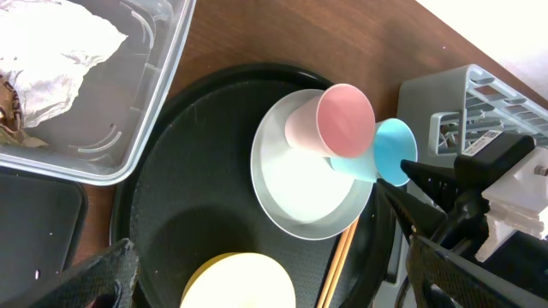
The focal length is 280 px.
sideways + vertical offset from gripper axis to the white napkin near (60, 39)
left by 174 millimetres, up by 58 millimetres
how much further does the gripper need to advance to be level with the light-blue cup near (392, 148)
roughly 231 millimetres
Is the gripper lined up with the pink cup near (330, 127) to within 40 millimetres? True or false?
false
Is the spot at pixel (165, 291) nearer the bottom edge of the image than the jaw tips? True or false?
true
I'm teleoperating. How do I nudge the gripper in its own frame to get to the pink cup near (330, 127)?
right by 56 millimetres, down by 28 millimetres, forward by 197 millimetres
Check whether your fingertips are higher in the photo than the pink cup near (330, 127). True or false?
false
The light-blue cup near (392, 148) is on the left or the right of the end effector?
right
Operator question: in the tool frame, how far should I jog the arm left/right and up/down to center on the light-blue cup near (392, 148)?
right by 140 millimetres, down by 67 millimetres
